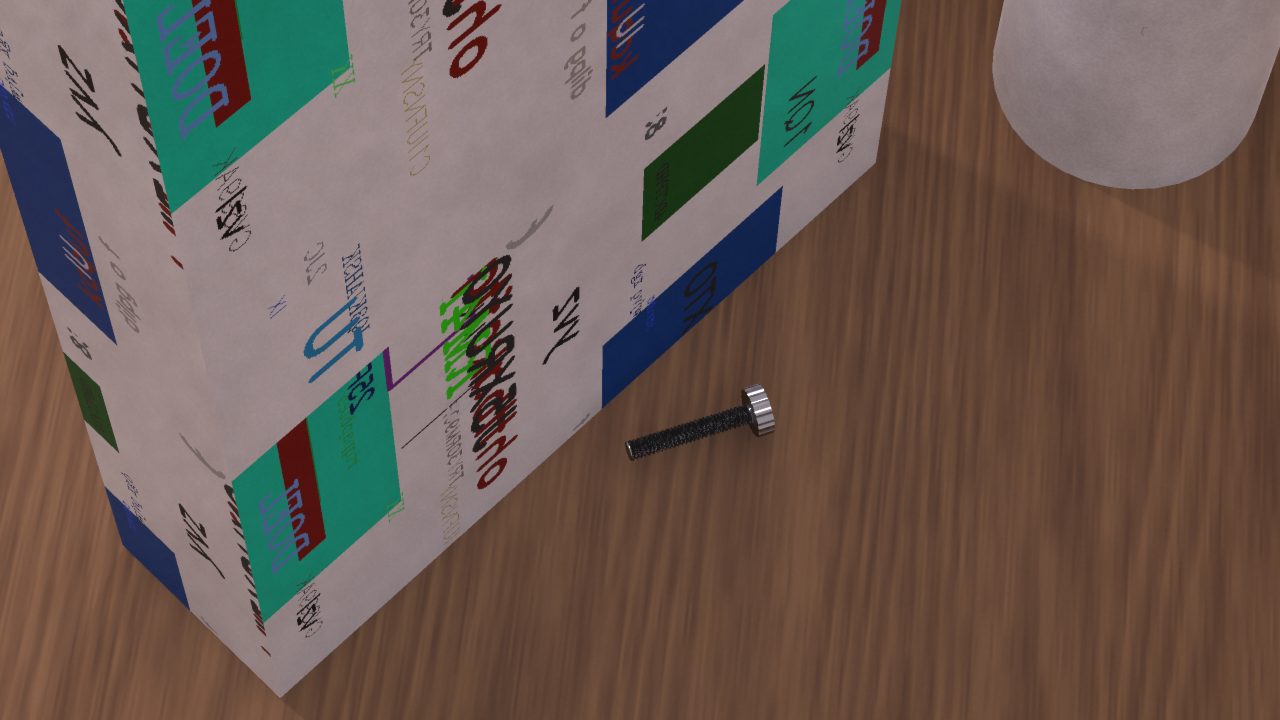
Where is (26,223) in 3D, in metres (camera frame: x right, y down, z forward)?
(-0.115, -0.026, 0.600)

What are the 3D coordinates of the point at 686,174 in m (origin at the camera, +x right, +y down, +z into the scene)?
(0.010, -0.040, 0.691)

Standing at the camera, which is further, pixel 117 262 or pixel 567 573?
pixel 567 573

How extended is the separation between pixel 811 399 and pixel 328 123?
0.23 meters

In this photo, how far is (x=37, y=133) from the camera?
1.812ft

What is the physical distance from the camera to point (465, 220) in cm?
61.7

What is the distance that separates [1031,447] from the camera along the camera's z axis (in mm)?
749

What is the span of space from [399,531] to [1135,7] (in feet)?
0.66

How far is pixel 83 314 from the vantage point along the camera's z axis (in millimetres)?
614

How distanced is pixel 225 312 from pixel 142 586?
0.589 feet

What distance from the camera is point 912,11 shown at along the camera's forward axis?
0.81 metres

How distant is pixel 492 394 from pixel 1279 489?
19.0cm

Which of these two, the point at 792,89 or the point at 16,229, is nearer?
the point at 792,89

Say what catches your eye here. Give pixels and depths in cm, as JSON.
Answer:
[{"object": "bolt", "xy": [710, 425], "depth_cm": 74.1}]

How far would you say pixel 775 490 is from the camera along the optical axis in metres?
0.74

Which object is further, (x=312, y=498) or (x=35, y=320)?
(x=35, y=320)

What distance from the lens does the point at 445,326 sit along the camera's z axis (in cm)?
64.5

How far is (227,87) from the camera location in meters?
0.51
